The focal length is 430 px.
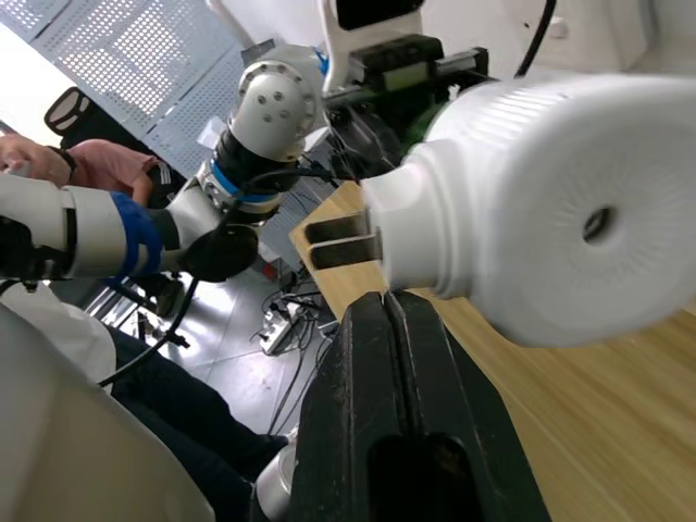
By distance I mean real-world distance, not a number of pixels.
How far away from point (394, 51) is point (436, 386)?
0.154 metres

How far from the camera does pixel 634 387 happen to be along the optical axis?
1.026ft

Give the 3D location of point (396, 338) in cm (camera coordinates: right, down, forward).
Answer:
(0.8, 1.4, 7.6)

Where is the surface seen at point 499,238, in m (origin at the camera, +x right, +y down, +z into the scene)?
(0.028, -0.004, 0.078)

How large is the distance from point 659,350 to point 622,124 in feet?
1.072

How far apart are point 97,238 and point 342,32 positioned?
0.721 ft

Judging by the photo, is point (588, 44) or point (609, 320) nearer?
point (609, 320)

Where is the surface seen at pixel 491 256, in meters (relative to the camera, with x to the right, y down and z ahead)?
(0.027, 0.000, 0.080)

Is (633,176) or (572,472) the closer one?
(633,176)

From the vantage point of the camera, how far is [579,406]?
1.074ft

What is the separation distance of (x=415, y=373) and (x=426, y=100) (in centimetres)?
15.3

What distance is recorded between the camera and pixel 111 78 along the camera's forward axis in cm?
121.0

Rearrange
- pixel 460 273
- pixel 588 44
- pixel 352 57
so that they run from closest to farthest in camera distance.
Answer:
1. pixel 460 273
2. pixel 352 57
3. pixel 588 44

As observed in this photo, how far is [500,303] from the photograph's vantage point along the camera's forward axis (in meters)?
0.083

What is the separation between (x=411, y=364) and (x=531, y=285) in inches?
1.20

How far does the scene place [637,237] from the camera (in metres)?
0.081

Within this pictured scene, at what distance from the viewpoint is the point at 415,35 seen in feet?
0.624

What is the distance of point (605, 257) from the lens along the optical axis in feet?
0.273

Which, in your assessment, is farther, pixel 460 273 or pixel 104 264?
pixel 104 264

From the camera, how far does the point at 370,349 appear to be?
0.232 ft

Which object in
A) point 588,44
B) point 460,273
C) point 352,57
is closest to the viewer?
point 460,273

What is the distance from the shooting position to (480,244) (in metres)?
0.082
